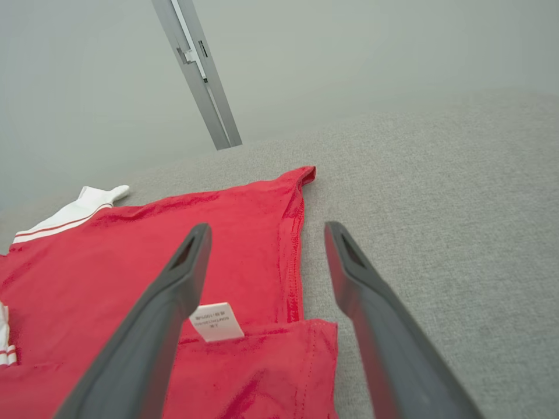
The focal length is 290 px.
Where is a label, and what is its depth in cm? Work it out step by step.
Position in the image: (217, 321)
Edges: (192, 325), (236, 319)
Span in pixels = √((236 - 192)² + (325 - 319)²) = 44 px
Physical span ≈ 2.6 cm
Distance from the camera = focal length · physical span / span in pixels = 290 · 2.6 / 44 = 17.1 cm
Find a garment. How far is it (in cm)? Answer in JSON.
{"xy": [147, 256], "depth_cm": 28.3}
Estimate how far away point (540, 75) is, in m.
0.61
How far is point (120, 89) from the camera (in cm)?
71.1
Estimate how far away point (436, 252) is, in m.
0.20
